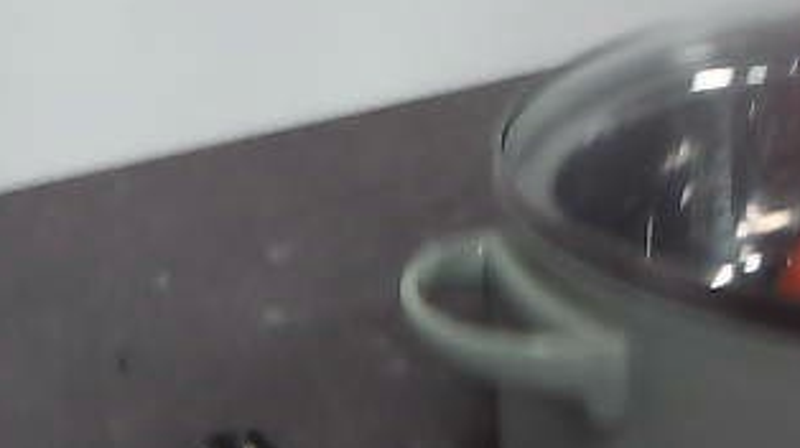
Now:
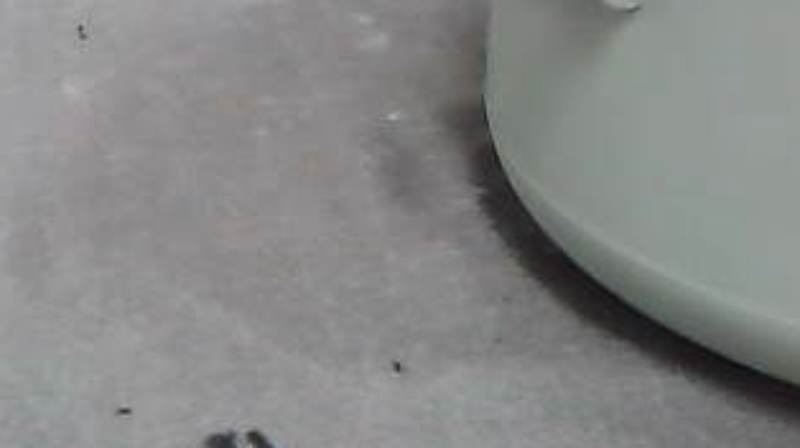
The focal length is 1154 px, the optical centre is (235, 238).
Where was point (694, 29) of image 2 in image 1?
[673, 446]
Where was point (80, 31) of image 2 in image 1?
[121, 363]
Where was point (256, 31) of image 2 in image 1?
[283, 359]
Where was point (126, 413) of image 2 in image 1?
out of view
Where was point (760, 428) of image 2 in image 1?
out of view
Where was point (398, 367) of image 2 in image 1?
out of view
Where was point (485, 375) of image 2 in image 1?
out of view
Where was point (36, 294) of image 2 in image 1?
out of view
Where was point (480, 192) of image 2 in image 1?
out of view
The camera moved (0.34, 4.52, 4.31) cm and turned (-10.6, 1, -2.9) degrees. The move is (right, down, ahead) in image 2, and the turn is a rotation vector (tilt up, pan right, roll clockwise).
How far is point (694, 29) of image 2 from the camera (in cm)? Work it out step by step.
Same point in image 1: (673, 446)
Lens distortion: small
Without the rotation = (673, 446) rotated by (10.6, -1, 2.9) degrees = (637, 251)
Parallax in y = 251 - 29 = 222 px
Pixels from centre = 251 - 238 = 13 px
Depth = (focal length * move down - pixels from centre * move ahead) / parallax = (1154 * 4.52 - 13 * 4.31) / 222 = (5216.08 - 56.03) / 222 = 5160.05 / 222 = 23.2 cm
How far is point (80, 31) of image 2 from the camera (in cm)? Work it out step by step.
Same point in image 1: (121, 363)
Lens distortion: small
Without the rotation = (121, 363) rotated by (10.6, -1, 2.9) degrees = (100, 143)
Parallax in y = 143 - 31 = 112 px
Pixels from centre = 143 - 238 = -95 px
Depth = (focal length * move down - pixels from centre * move ahead) / parallax = (1154 * 4.52 - (-95) * 4.31) / 112 = (5216.08 - (-409.45)) / 112 = 5625.53 / 112 = 50.2 cm
